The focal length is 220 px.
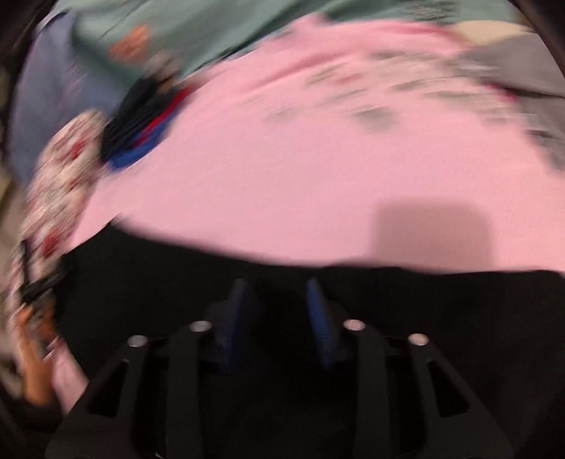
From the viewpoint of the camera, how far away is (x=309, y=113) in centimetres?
20.1

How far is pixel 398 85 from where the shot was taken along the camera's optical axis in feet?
0.60

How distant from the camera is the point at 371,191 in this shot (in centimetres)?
14.0

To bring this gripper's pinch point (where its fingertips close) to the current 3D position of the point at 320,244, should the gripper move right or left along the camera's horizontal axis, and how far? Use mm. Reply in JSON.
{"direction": "right", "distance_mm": 24}

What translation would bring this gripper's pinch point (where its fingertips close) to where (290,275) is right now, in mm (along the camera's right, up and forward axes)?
(6, 8, 3)

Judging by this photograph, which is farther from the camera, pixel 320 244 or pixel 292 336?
pixel 320 244

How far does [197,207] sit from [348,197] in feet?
0.44

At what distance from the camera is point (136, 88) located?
10.45 inches

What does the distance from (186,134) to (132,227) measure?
151mm

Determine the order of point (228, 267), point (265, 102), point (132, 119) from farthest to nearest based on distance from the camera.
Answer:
point (132, 119) > point (265, 102) > point (228, 267)

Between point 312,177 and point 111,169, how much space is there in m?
0.43

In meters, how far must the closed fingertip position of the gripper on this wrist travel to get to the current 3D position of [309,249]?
0.03

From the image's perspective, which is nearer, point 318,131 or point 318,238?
point 318,238

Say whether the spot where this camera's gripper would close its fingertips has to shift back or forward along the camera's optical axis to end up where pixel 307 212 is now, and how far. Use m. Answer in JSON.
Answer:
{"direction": "forward", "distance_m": 0.021}

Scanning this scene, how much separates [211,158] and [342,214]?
0.517 feet

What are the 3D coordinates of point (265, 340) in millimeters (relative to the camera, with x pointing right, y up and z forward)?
(-9, -65, 117)

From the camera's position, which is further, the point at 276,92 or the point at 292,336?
the point at 276,92

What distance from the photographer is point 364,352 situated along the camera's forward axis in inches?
2.46

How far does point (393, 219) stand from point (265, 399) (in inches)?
5.38

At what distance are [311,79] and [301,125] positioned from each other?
10.3 centimetres

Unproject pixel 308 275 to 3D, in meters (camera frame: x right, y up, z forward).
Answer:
(0.017, -0.027, 0.128)

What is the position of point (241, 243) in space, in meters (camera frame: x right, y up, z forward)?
(-0.028, -0.010, 0.158)

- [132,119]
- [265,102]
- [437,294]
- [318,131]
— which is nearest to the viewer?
[437,294]

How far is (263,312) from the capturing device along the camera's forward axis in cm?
12.5

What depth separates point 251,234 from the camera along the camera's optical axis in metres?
0.16

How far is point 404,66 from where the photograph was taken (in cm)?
19.1

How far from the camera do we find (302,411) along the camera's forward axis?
90 millimetres
